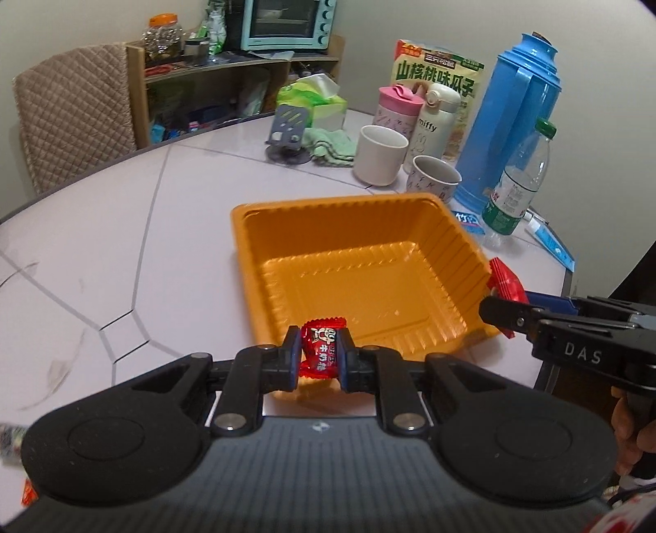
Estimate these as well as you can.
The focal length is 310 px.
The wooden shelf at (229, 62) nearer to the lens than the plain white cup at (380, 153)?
Nope
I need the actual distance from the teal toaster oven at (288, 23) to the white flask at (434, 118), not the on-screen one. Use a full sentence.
The white flask at (434, 118) lies at a distance from the teal toaster oven at (288, 23) of about 96.4 cm.
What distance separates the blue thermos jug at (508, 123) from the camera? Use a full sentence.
The picture puts the blue thermos jug at (508, 123) at a depth of 36.9 cm.
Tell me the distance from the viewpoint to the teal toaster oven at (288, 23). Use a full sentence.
In camera coordinates, the teal toaster oven at (288, 23) has a depth of 99.4 cm.
